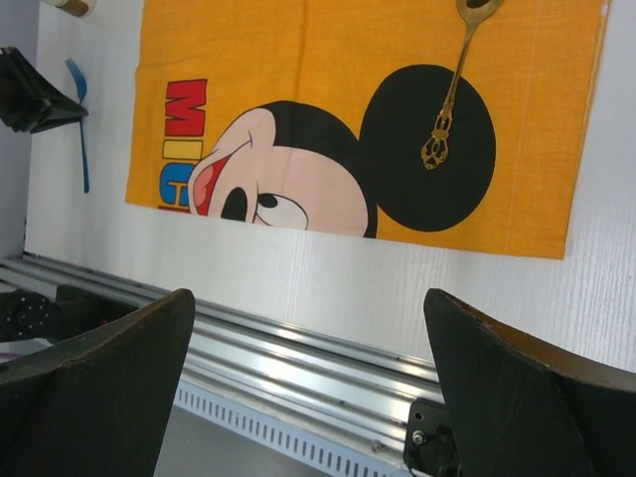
camera range to the point at [348, 325]: 42.6 centimetres
the point at [306, 54] distance from viewpoint: 44.0 centimetres
d(the point at [297, 158], the point at [343, 270]): 13.9 centimetres
lens-to-point at [478, 320] distance: 10.9 centimetres
